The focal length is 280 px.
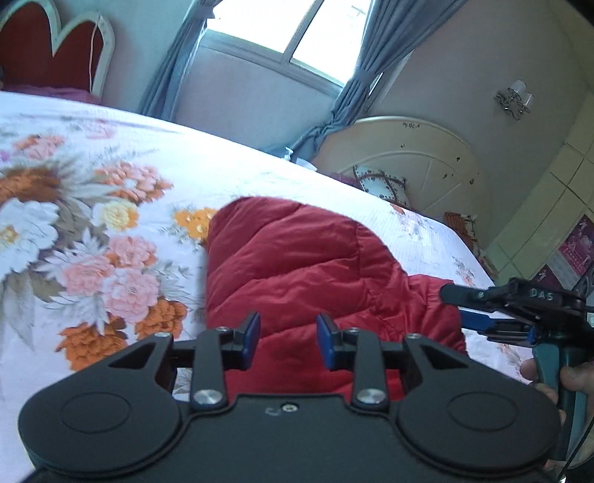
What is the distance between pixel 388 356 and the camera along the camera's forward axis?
92mm

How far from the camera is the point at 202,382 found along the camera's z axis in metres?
0.07

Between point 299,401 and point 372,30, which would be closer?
point 299,401

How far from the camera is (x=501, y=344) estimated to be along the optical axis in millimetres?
521

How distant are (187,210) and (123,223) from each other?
10.3 cm

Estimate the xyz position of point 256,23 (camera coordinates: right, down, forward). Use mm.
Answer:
(-176, -1206, 1086)

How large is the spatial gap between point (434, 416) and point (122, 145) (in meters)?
0.57

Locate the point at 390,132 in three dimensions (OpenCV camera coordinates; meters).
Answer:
(0.607, -0.722, 1.485)

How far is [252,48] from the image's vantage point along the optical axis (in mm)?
1164

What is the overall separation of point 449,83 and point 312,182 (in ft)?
4.78

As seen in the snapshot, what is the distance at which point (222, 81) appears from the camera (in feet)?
4.07

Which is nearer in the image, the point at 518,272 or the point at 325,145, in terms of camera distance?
the point at 325,145

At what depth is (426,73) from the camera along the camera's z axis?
1.27 meters

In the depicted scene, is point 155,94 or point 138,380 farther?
point 155,94

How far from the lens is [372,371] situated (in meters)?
0.07

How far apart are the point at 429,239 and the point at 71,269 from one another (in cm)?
87.1

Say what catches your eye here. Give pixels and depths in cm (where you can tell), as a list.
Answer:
- red quilted jacket (297,260)
- cream headboard (415,156): 160.5 cm
- wardrobe (557,207)
- floral bedsheet (92,230): 27.4 cm

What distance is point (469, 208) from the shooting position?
1.95m
